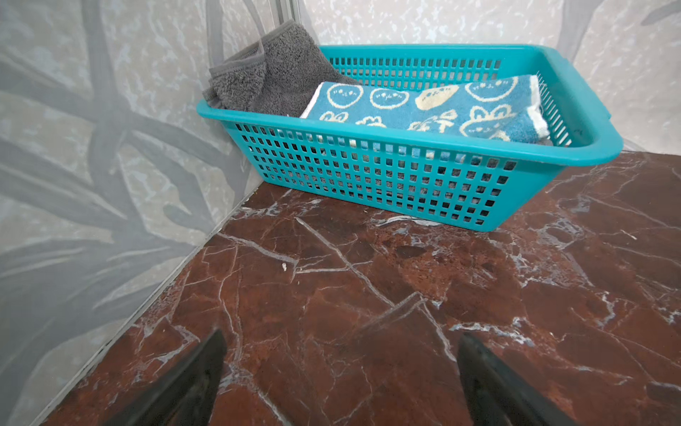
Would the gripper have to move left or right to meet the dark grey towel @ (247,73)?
Left.
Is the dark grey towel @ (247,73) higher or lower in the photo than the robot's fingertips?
Higher.
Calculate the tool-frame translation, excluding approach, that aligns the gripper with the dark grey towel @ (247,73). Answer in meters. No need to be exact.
Left by 0.09m / up by 0.10m.
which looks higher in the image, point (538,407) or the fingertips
The fingertips.
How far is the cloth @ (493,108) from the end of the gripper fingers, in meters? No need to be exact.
0.27m.
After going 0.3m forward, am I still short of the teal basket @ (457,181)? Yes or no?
No.
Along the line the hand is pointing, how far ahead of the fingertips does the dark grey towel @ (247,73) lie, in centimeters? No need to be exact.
23cm.
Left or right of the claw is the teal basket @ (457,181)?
Right.
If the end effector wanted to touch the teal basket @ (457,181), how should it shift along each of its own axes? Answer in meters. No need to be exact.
Right by 0.10m / up by 0.02m / forward by 0.12m.
